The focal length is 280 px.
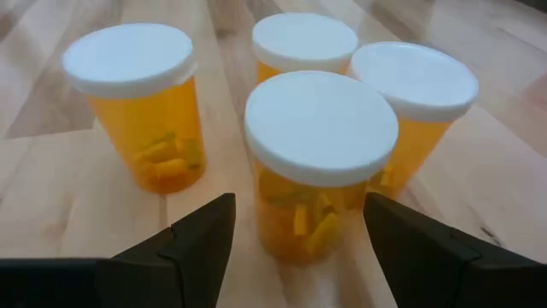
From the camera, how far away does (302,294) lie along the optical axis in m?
0.109

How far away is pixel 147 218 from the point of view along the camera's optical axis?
0.128m

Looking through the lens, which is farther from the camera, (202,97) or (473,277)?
(202,97)

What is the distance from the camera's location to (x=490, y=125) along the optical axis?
7.36 inches

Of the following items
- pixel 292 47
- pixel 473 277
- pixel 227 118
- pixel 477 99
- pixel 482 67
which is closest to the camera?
pixel 473 277

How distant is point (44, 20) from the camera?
267 mm

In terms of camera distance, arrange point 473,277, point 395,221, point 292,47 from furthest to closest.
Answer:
point 292,47 > point 395,221 > point 473,277

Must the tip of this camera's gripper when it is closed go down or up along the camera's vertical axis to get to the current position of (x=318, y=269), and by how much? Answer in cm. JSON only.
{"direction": "down", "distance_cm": 2.9}

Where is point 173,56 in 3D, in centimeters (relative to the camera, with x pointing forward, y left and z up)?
(10.0, 3.6, 3.6)

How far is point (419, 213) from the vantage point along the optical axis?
87 millimetres

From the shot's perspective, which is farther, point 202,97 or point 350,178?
point 202,97

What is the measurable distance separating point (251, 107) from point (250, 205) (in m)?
0.066

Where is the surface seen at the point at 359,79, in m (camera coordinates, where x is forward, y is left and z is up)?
(0.097, -0.030, 0.026)

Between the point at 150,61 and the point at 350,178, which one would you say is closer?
the point at 350,178

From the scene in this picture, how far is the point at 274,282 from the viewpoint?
111 mm

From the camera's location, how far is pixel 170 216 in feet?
0.425

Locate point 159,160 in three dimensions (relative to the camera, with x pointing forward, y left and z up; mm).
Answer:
(122, 50, -2)

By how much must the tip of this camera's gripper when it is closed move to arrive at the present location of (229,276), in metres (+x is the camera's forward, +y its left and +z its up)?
(0.003, 0.029, -0.030)

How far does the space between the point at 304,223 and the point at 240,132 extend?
0.092 metres

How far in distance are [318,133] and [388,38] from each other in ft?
0.801

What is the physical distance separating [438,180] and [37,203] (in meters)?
0.204

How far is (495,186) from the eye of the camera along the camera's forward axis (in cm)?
15.0

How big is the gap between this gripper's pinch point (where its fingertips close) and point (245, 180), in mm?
45

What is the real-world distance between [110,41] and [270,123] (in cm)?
7.6

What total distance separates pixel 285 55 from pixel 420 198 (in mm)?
101

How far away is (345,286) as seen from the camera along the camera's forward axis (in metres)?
0.112

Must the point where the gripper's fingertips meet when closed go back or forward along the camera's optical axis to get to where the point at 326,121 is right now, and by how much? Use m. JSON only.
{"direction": "back", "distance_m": 0.030}
